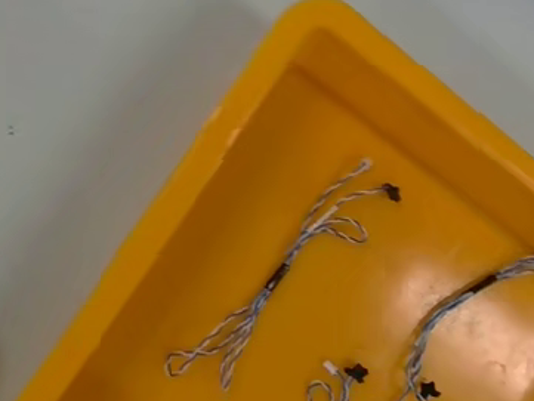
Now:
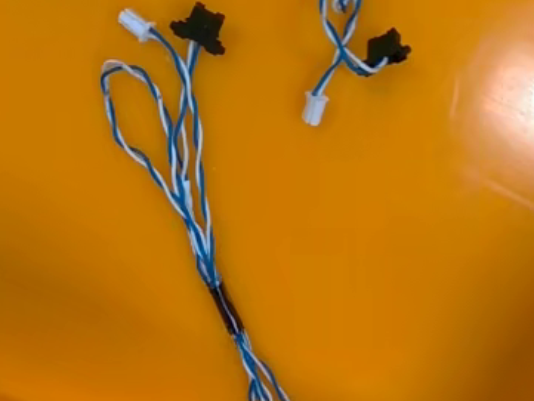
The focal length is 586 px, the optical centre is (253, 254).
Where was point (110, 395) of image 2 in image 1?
out of view
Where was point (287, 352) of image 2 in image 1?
out of view
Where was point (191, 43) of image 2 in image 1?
[350, 377]
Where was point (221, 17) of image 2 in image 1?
[366, 369]
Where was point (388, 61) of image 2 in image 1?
[430, 396]
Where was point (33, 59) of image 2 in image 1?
[282, 375]
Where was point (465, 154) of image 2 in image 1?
out of view
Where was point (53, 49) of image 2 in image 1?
[292, 372]
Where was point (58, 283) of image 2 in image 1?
out of view
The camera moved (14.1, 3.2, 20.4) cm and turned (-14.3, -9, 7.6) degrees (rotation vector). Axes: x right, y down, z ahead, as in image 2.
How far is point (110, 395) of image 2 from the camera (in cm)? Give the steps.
Match in image 1: out of view, so can't triangulate
Depth by eye ≈ 19.7 cm
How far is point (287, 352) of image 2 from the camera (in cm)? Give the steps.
Match in image 1: out of view, so can't triangulate
Depth by eye ≈ 19.4 cm
